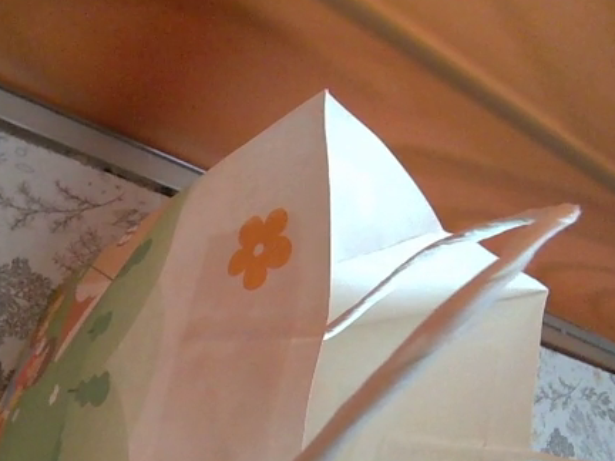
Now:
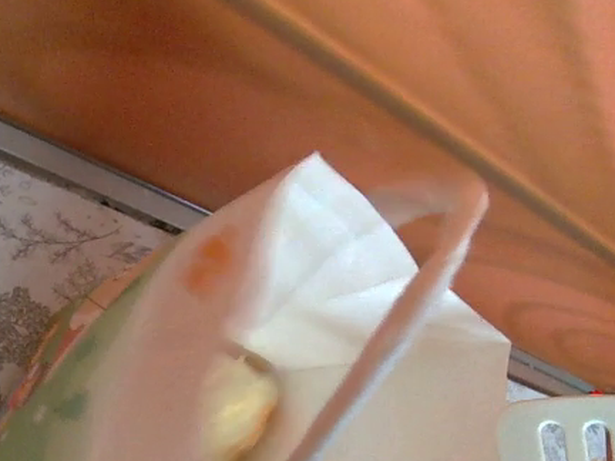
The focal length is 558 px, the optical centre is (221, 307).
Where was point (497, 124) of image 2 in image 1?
[524, 61]
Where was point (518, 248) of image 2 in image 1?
[549, 203]
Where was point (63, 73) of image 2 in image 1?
[53, 29]
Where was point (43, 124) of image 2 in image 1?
[38, 88]
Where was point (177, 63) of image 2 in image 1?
[172, 10]
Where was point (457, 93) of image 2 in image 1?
[479, 27]
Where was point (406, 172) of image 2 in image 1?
[425, 123]
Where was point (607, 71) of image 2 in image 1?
out of view
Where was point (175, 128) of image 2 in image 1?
[176, 85]
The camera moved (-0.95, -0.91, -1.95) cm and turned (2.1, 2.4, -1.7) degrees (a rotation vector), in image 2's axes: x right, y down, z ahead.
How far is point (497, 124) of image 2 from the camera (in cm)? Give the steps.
Match in image 1: (524, 61)
Lens distortion: small
Without the rotation = (524, 61) rotated by (-2.1, -2.4, 1.7) degrees = (497, 98)
Disparity in y = 98 - 124 = -26 px
Pixels from centre = 98 - 307 = -209 px
Depth = (focal length * move down - pixels from centre * move ahead) / disparity = (558 * (-0.91) - (-209) * (-1.95)) / (-26) = (-507.78 - 407.55) / (-26) = -915.33 / (-26) = 35.2 cm
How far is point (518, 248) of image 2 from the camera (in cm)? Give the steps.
Match in image 1: (549, 203)
Lens distortion: small
Without the rotation = (549, 203) rotated by (-2.1, -2.4, 1.7) degrees = (519, 235)
Disparity in y = 235 - 248 = -13 px
Pixels from centre = 235 - 307 = -72 px
Depth = (focal length * move down - pixels from centre * move ahead) / disparity = (558 * (-0.91) - (-72) * (-1.95)) / (-13) = (-507.78 - 140.4) / (-13) = -648.18 / (-13) = 49.9 cm
